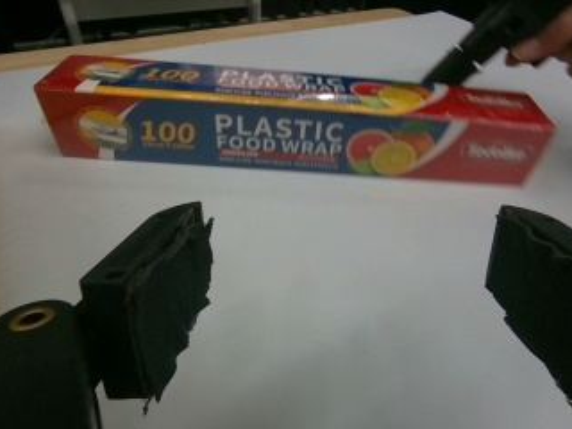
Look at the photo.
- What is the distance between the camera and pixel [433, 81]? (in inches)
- Approximately 11.5 inches.
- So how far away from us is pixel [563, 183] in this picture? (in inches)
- About 11.4 inches from the camera.
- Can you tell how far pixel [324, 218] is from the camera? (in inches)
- Close to 9.9 inches.
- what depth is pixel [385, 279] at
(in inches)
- 8.5 inches or so.
